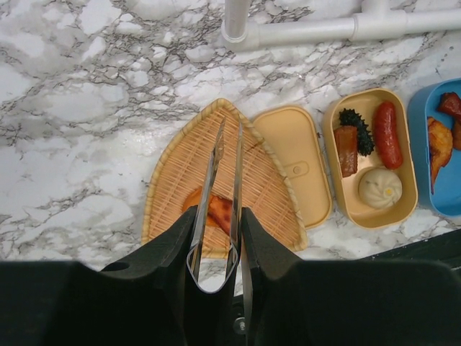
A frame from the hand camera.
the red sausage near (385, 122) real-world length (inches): 3.6
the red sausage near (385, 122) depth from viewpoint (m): 0.384
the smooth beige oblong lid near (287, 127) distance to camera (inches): 15.9
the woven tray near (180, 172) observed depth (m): 0.404
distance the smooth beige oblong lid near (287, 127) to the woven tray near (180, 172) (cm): 16.5
